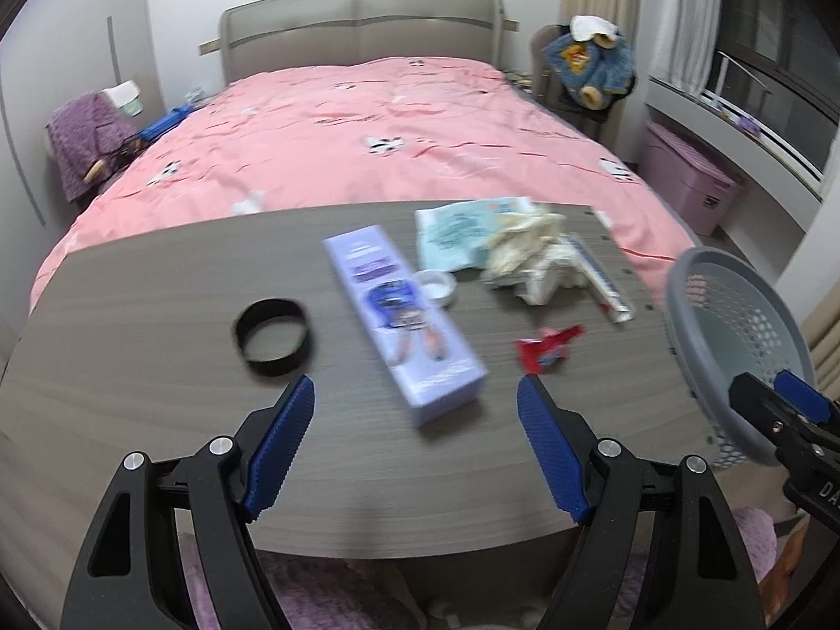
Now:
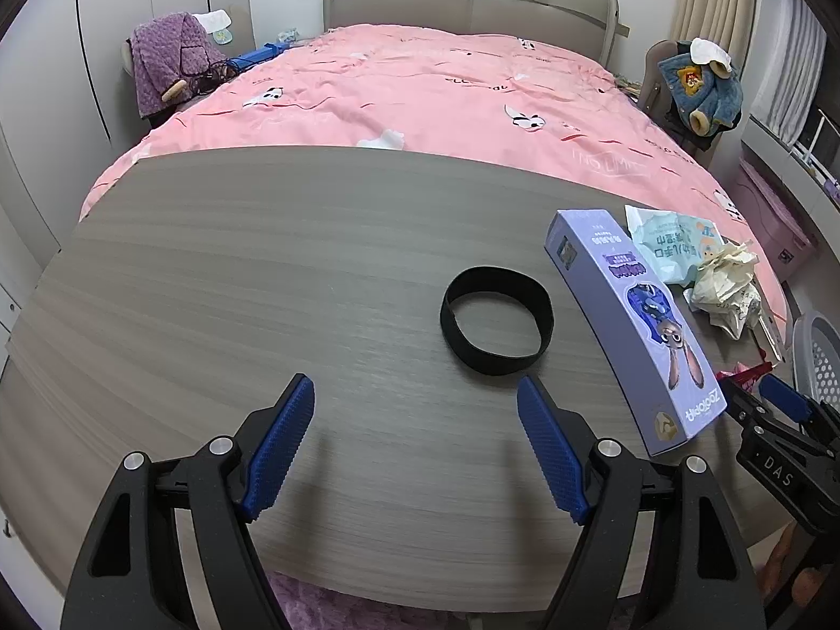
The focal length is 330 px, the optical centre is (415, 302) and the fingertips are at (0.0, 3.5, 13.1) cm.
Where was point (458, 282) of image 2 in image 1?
[246, 317]
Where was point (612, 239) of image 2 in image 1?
[369, 250]
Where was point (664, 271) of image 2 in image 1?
[448, 261]
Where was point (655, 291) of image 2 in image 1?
[402, 284]
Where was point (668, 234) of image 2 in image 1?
[450, 226]
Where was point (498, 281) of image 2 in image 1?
[275, 308]
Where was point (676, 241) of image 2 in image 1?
[460, 229]
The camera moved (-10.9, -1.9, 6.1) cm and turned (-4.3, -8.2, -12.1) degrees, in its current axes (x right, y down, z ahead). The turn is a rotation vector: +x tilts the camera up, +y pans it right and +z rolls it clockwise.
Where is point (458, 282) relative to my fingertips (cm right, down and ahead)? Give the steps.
In image 1: (246, 317)
Lens distortion: too large to triangulate
Depth by eye ~ 16.9 cm
Right of the camera = (x - centre x) * depth / focal length = (458 - 415) * 16.9 / 330 = 2.2 cm
Down from the camera = (y - centre y) * depth / focal length = (282 - 302) * 16.9 / 330 = -1.0 cm
Offset = (right, down, depth) - fingertips = (2.2, -1.0, 16.9) - (0.0, 3.5, 13.1) = (2.2, -4.5, 3.8) cm
If I closed now, would that point be between the fingertips? no
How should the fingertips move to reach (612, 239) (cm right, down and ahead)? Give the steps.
In image 1: (369, 250)
Lens distortion: too large to triangulate
Depth by eye ~ 17.0 cm
Right of the camera ~ 11.8 cm
Down from the camera ~ -3.8 cm
Offset = (right, down, depth) - fingertips = (11.8, -3.8, 17.0) - (0.0, 3.5, 13.1) = (11.8, -7.3, 3.9) cm
If I closed now, would that point be between the fingertips? no
